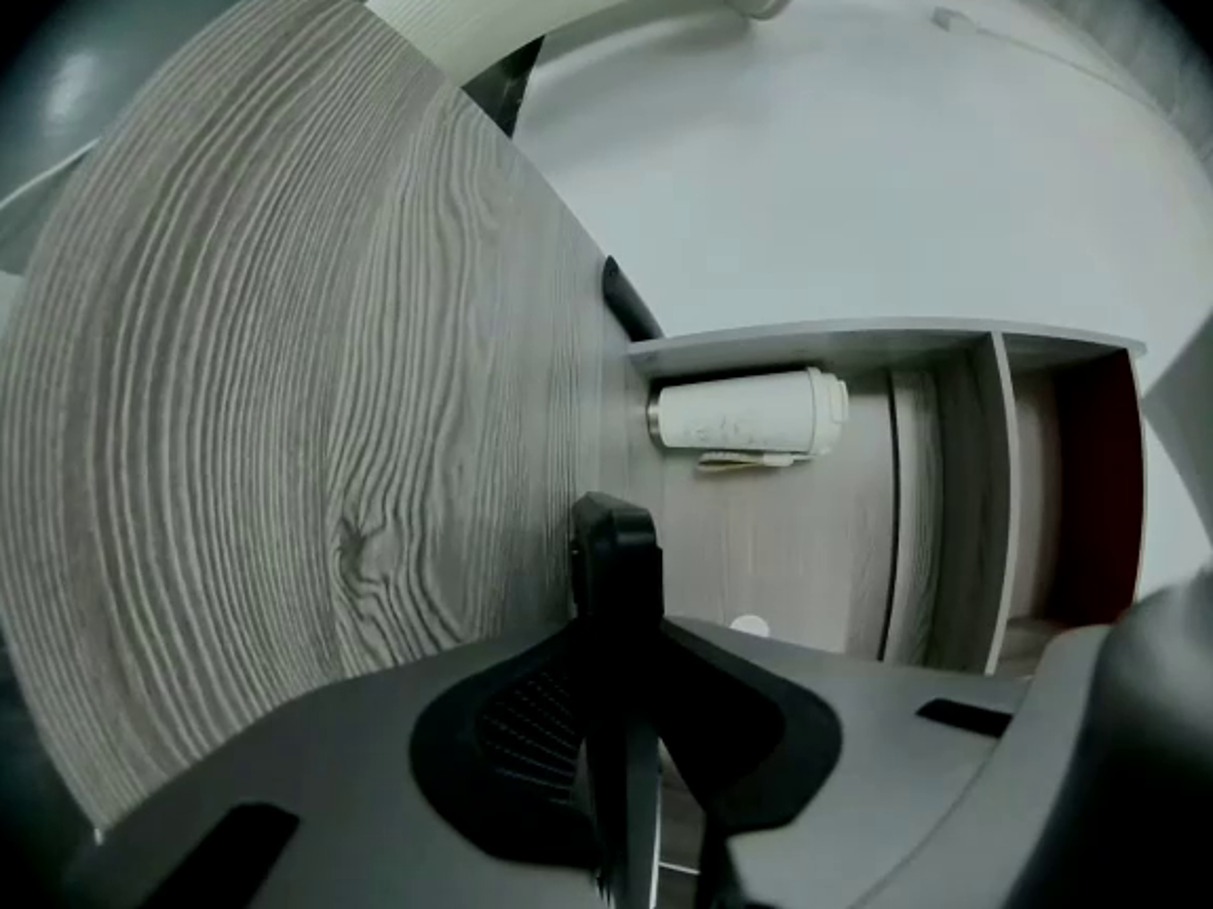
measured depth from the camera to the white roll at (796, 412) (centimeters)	26.7
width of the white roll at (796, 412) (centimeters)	7.1
